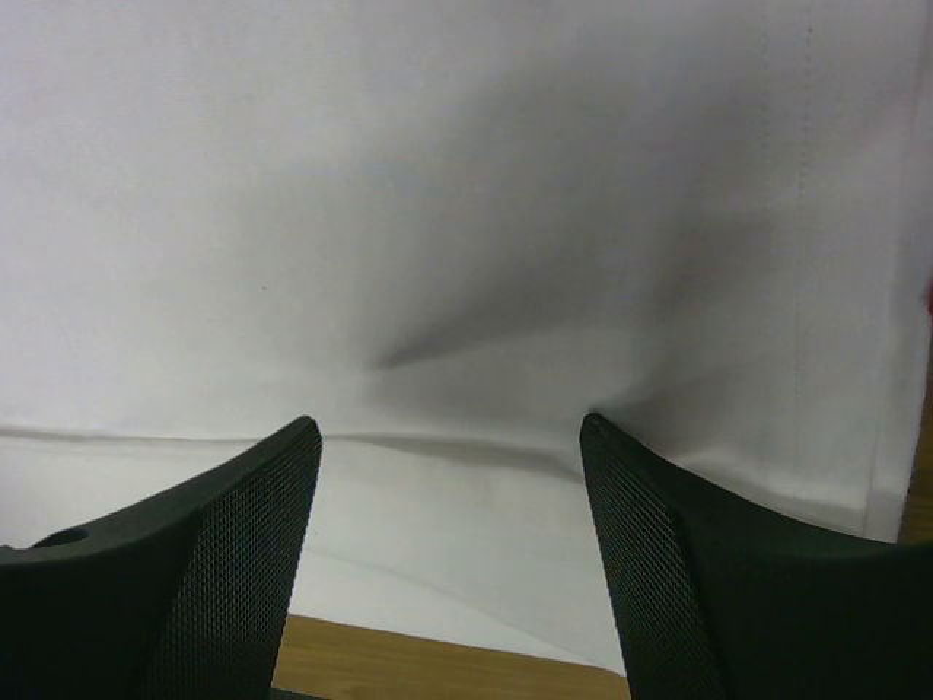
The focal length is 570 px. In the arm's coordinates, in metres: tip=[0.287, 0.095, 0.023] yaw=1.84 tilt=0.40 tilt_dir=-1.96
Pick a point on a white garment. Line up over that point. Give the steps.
White garment: pixel (445, 226)
Going straight down, the gripper lands at: (461, 400)
Error right in the image: about -0.002 m
Error up in the image: about 0.051 m
Image right, in the arm's axes = (cos(yaw), sin(yaw)) = (cos(1.84), sin(1.84)) = (-0.266, 0.964)
Image up, in the arm's axes = (-sin(yaw), cos(yaw)) = (-0.964, -0.266)
Move = error right * image right + error up * image up = -0.002 * (-0.266, 0.964) + 0.051 * (-0.964, -0.266) = (-0.049, -0.015) m
Target = tip + move = (0.287, 0.095) + (-0.049, -0.015) = (0.238, 0.080) m
Length of the move = sqrt((-0.049)^2 + (-0.015)^2) = 0.051 m
Lined up before moving (within 0.02 m)? 0.051 >= 0.02, so no
